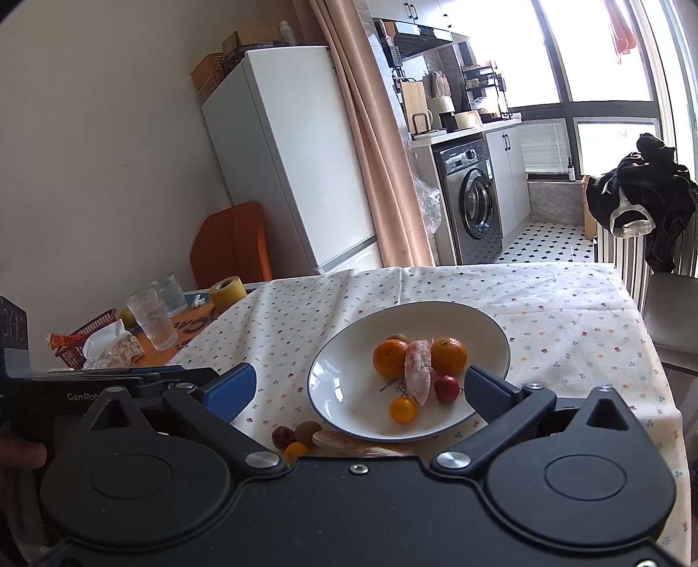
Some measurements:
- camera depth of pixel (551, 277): 0.43 m
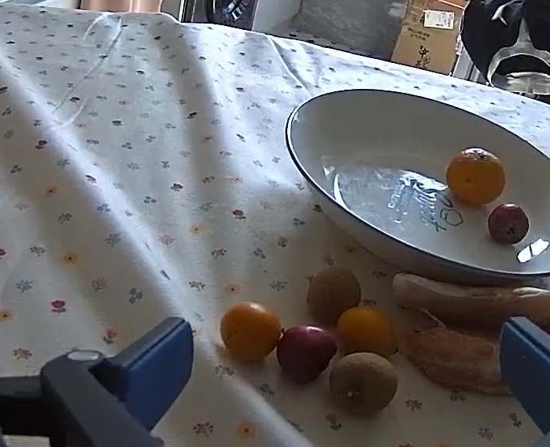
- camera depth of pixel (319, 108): 0.39 m
